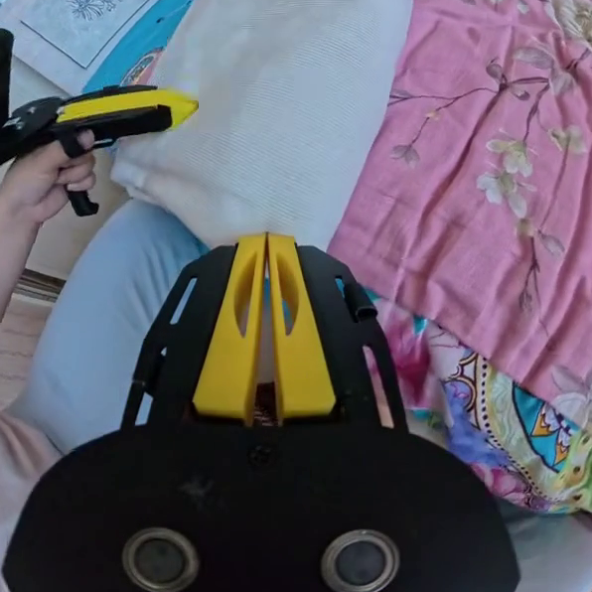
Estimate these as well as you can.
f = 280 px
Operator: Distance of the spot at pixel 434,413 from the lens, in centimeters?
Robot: About 19.0 cm
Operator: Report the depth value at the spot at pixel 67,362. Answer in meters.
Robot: About 0.220 m
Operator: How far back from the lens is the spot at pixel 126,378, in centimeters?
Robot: About 24.1 cm
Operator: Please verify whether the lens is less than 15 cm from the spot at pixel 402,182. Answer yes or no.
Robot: No
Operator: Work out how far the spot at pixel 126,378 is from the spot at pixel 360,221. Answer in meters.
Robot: About 0.259 m
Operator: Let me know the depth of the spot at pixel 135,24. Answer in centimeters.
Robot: About 58.0 cm
